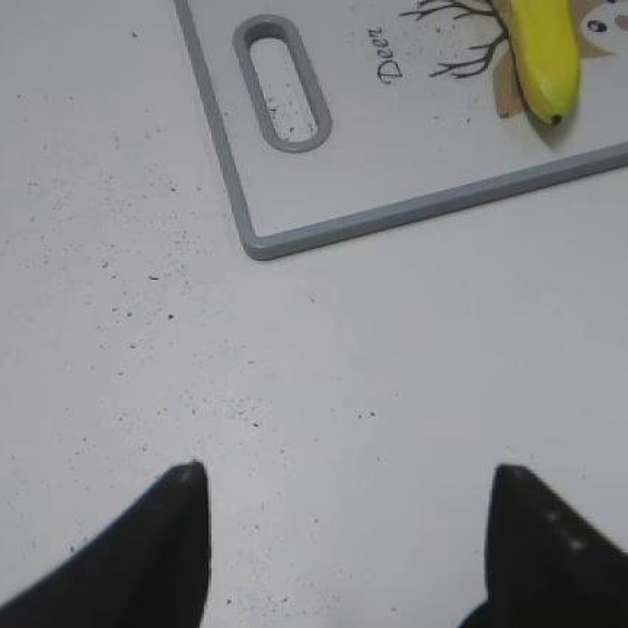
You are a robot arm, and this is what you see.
<question>I need the approach-axis distance from the fingertips to the banana.</question>
<answer>Around 12.8 in</answer>
<question>What up/down adjustment of the end effector, in its own frame, centers it on the banana?</question>
<answer>3.5 in up</answer>
<question>How far should the hand move laterally to line up with the banana?</question>
<answer>4.2 in right</answer>
